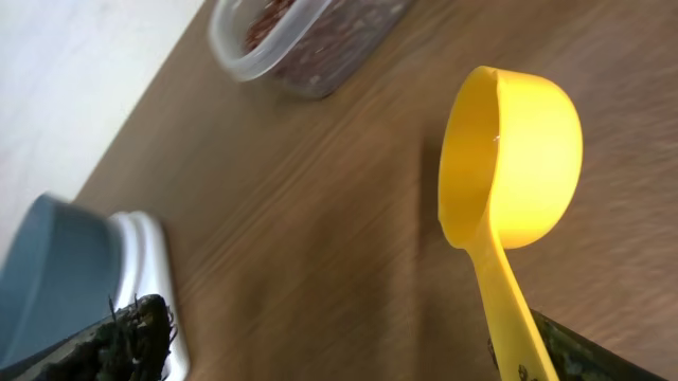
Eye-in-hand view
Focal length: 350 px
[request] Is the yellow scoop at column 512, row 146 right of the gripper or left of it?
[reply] right
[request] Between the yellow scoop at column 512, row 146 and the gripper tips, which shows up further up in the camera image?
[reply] the yellow scoop at column 512, row 146
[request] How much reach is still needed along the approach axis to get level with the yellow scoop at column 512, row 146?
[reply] about 1.4 inches
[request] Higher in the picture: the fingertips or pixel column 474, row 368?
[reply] the fingertips
